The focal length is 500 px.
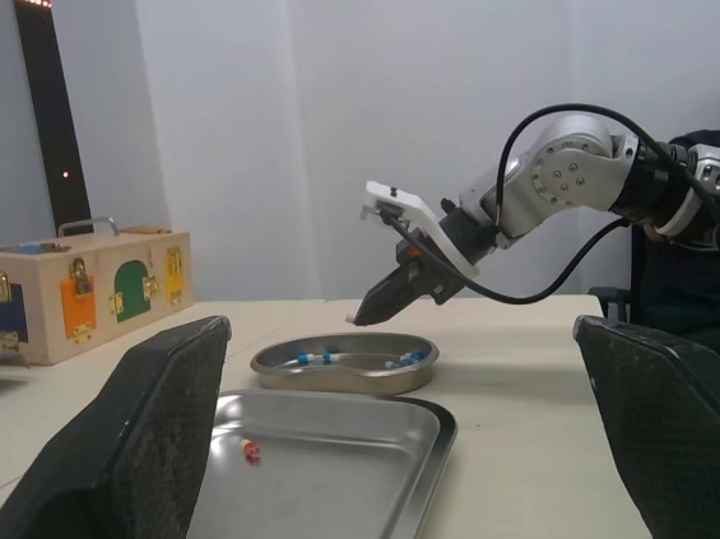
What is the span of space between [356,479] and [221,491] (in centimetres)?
8.2

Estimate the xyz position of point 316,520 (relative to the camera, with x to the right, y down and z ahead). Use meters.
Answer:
(-0.023, 0.134, 0.263)

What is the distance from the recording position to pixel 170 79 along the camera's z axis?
90.1cm

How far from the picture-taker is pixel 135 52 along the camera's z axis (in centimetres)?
87.5

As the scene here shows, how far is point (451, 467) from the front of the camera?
0.30 meters

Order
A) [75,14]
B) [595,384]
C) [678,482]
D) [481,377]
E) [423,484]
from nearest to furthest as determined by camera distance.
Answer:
1. [678,482]
2. [595,384]
3. [423,484]
4. [481,377]
5. [75,14]

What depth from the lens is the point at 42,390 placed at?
50.9 centimetres

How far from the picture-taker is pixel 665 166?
13.55 inches

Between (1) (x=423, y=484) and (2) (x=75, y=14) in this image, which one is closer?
(1) (x=423, y=484)

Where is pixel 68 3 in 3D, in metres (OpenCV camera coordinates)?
(-0.522, -0.477, 0.909)

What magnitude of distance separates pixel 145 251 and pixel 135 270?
3.5cm

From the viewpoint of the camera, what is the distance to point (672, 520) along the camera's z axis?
7.1 centimetres

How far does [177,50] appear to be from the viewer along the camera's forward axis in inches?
35.84

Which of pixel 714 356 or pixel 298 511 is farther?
pixel 298 511

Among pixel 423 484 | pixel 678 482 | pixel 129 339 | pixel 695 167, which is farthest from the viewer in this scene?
pixel 129 339

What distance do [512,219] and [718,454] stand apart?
34.5cm

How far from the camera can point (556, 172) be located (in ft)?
1.20

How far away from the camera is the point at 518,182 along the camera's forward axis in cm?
37.8

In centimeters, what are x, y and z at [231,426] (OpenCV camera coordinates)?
(-9.7, 11.8, 37.5)

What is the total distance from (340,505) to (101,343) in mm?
510

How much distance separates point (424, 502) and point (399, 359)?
243 mm

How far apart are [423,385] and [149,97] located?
0.73 meters
